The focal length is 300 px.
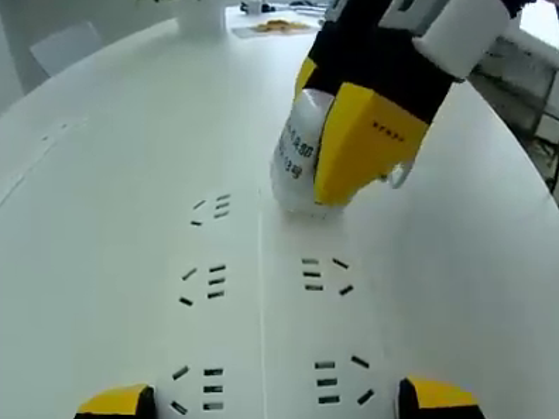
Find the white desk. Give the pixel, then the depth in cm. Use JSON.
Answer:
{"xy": [59, 220], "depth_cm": 19.7}

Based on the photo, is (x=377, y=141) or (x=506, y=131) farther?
(x=506, y=131)

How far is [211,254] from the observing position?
12.9 centimetres

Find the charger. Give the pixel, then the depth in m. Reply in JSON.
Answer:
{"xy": [299, 164], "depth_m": 0.123}

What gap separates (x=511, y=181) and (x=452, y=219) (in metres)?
0.110

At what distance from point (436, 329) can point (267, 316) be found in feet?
0.298

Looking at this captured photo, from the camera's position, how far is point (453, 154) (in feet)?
0.794

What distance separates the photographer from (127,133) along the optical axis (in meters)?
0.290

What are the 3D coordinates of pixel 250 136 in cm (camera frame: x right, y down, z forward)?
(-2.5, -6.6, 26.2)

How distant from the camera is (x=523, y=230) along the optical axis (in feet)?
0.571

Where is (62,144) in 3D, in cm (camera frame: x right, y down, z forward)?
(-27.2, -9.3, 30.1)

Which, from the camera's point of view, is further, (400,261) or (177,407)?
(400,261)

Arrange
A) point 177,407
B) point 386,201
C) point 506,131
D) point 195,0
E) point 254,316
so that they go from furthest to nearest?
point 195,0 → point 506,131 → point 386,201 → point 254,316 → point 177,407

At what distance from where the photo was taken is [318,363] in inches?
3.69

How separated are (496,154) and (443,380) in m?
0.247

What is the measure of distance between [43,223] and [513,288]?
1.169ft

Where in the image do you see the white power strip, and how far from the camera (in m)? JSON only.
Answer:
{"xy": [264, 375], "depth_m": 0.089}

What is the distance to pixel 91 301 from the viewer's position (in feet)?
0.475

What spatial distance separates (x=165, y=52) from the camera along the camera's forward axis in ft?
1.923

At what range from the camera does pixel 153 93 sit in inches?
14.77
